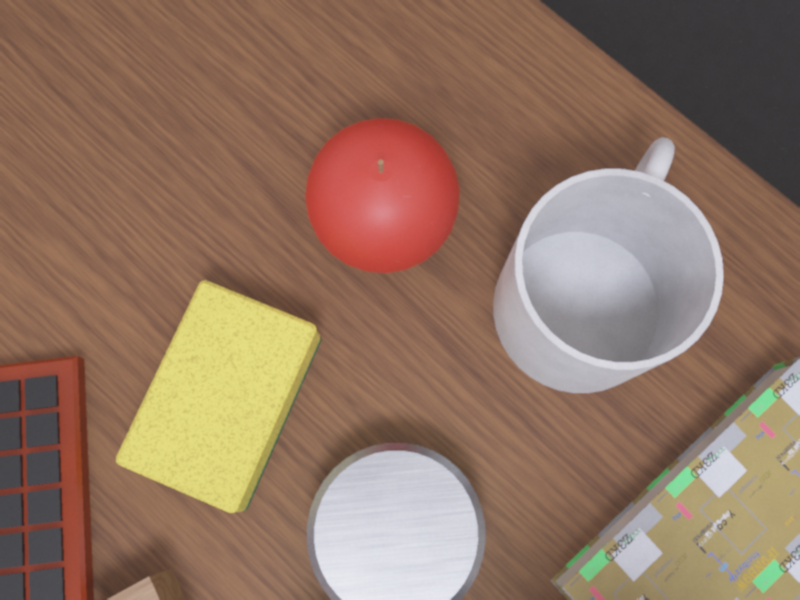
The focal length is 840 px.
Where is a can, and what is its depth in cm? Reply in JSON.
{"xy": [396, 527], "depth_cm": 39.4}
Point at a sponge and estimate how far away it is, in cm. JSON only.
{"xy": [220, 398], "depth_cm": 41.0}
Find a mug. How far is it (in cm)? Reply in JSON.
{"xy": [608, 278], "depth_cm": 45.3}
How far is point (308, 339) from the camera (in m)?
0.417
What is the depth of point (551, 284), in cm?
45.2
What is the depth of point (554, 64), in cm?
48.6
